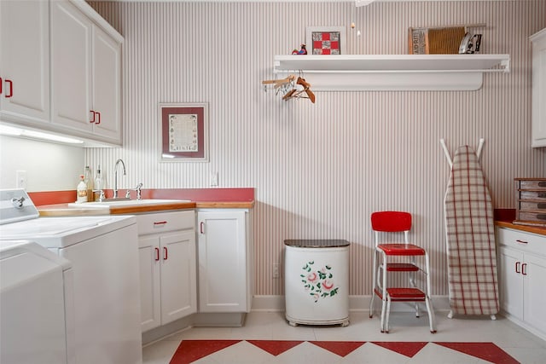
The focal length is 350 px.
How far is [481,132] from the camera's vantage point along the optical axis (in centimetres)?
301

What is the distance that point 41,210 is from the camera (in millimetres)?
2072

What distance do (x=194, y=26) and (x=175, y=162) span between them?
117 cm

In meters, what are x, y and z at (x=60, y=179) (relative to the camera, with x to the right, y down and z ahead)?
(-1.61, -0.02, 2.68)

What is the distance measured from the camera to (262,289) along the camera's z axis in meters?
3.02

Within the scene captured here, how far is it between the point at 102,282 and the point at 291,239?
5.74ft

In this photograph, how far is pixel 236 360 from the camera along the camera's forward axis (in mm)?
2189

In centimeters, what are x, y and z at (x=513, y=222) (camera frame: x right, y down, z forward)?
(186, 31, 274)

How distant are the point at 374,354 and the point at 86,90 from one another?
8.37 ft

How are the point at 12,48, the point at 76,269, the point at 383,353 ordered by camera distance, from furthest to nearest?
the point at 383,353
the point at 12,48
the point at 76,269

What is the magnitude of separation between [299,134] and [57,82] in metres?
1.78

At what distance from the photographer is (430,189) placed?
3002mm

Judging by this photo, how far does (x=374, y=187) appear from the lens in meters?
3.01

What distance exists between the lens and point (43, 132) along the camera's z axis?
196cm

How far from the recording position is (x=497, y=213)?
118 inches

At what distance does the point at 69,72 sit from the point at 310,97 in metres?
1.60

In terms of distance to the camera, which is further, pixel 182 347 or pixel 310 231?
pixel 310 231

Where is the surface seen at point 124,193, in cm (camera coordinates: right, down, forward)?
(-126, 10, 299)

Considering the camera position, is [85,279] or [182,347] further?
[182,347]

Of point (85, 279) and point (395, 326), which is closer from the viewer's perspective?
point (85, 279)

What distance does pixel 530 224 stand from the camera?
2.59 metres

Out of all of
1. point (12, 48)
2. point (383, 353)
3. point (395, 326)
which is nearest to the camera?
point (12, 48)

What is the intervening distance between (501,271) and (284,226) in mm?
1786
